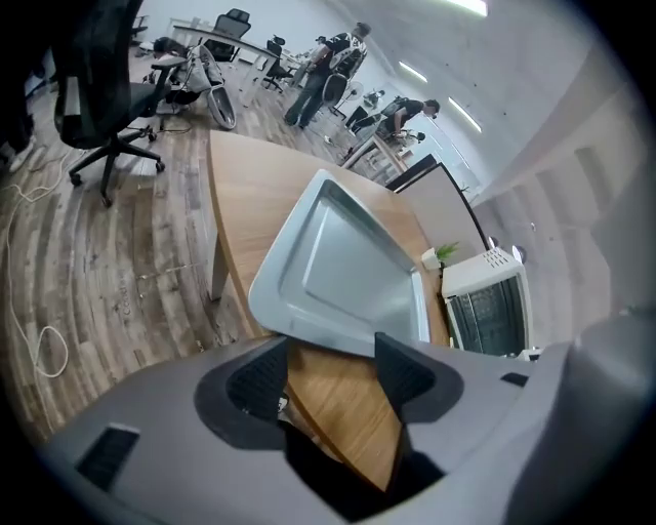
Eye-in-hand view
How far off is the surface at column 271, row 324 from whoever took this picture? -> 9.3 cm
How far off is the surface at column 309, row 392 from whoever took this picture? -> 9.7 cm
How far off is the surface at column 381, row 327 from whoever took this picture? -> 18.6 cm
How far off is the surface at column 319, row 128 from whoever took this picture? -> 236.8 cm
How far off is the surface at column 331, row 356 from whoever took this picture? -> 12.2 cm
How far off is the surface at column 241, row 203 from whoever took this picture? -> 12.2 cm
